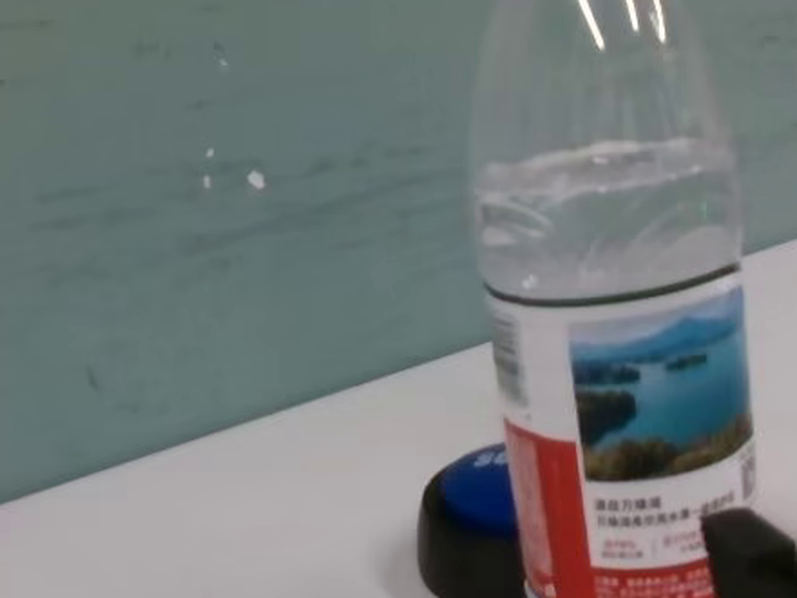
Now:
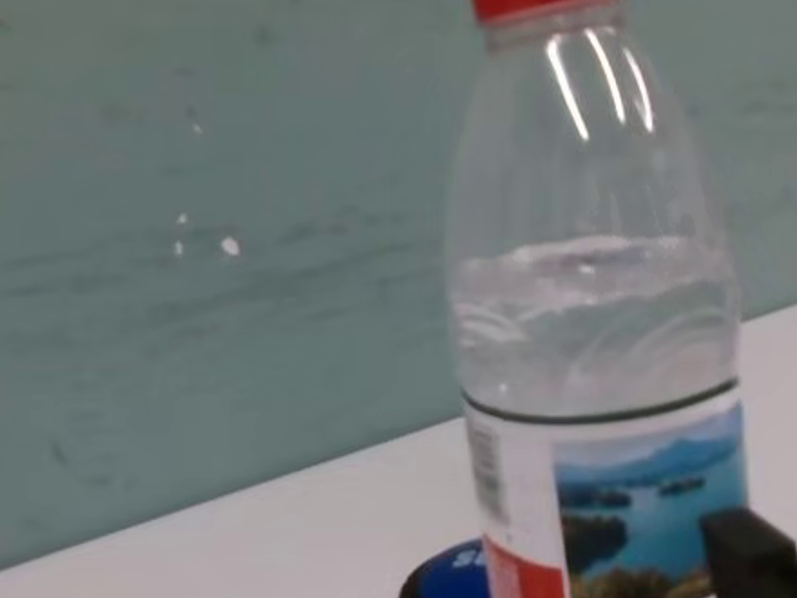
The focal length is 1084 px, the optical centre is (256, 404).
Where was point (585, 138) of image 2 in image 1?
[601, 48]
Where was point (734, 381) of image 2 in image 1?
[736, 266]
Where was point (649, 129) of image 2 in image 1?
[662, 40]
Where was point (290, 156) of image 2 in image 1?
[312, 91]
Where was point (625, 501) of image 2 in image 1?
[635, 376]
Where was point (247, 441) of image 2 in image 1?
[272, 369]
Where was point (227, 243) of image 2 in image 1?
[253, 177]
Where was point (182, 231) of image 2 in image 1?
[209, 165]
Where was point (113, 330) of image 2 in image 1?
[144, 261]
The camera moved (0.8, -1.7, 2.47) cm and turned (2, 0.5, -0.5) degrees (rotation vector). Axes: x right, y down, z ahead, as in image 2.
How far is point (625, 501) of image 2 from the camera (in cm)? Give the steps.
Match in image 1: (635, 376)
Lens distortion: small
Without the rotation = (635, 376) rotated by (-2, -0.5, 0.5) degrees = (624, 417)
Parallax in y = 417 − 501 = -84 px
Pixels from centre = 417 − 404 = 13 px
Depth = (focal length × move down − pixels from centre × move ahead) / parallax = (1084 × (-1.7) − 13 × 2.47) / (-84) = (-1842.8 − 32.11) / (-84) = -1874.91 / (-84) = 22.3 cm
